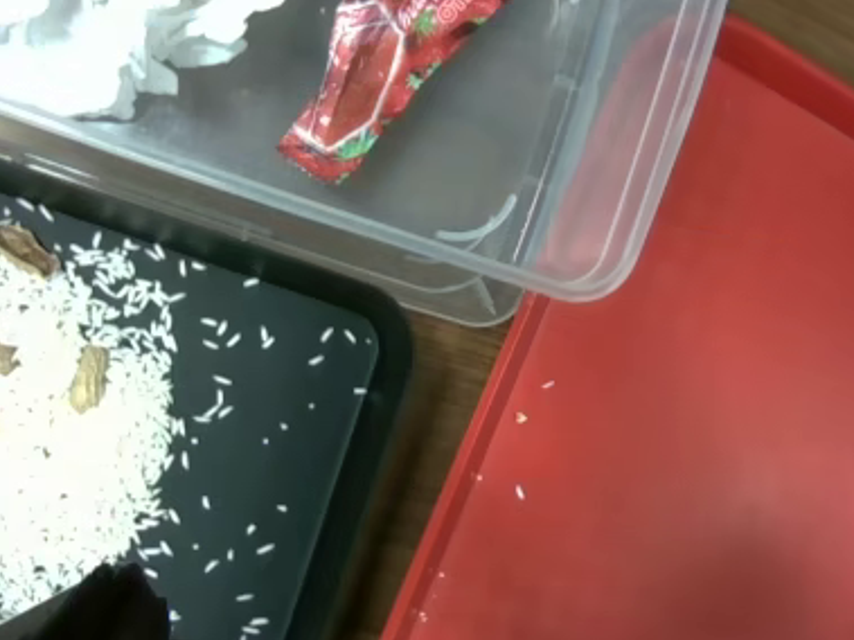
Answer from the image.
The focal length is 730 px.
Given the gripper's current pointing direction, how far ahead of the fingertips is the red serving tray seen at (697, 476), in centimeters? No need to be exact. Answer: 21cm
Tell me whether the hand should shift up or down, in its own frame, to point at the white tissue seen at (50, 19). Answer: up
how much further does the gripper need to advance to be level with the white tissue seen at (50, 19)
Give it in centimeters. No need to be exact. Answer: 20cm
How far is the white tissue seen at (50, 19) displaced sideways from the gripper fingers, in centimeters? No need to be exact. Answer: 16cm left
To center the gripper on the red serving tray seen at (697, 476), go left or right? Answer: right
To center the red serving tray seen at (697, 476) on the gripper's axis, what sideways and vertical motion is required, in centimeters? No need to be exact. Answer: 9cm right, 14cm down
